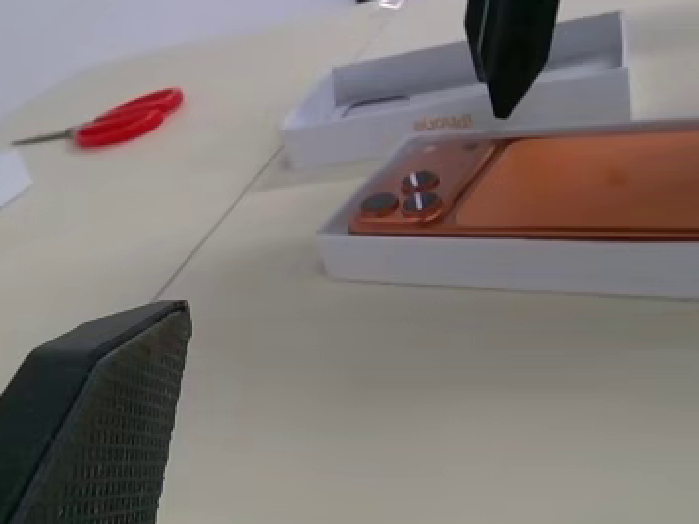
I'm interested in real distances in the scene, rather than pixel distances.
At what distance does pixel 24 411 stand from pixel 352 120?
336 millimetres

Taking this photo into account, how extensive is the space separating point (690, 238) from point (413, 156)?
5.23 inches

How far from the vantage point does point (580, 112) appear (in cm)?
35.5

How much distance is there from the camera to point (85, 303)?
35.4 centimetres

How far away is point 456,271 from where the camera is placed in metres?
0.271

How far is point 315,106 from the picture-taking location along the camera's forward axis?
44.9 cm

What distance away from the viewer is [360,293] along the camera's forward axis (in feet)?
0.962

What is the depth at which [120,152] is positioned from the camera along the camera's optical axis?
1.789 feet

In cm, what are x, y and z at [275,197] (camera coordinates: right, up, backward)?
(-3.7, 3.3, -39.5)

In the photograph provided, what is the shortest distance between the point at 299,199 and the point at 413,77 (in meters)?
0.124

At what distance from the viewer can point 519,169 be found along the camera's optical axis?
0.956 feet

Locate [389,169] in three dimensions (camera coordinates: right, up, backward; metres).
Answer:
(0.017, 0.038, -0.321)

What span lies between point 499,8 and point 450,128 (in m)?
0.087

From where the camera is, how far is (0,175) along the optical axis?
517mm

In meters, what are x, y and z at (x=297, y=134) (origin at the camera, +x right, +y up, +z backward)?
(-0.027, 0.067, -0.409)

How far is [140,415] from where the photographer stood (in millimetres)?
86

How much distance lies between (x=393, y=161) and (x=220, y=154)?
7.07 inches
